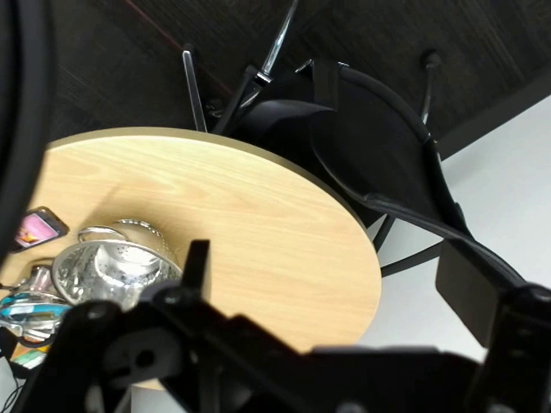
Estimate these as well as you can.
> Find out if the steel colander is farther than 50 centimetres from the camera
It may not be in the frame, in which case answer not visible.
yes
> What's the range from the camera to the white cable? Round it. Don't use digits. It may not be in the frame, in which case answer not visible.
not visible
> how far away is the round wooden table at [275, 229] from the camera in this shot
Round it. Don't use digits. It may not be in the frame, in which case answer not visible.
seventy-nine centimetres
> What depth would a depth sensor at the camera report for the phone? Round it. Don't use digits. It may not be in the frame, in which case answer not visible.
seventy-six centimetres
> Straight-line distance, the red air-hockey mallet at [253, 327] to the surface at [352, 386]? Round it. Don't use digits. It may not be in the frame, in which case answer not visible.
not visible
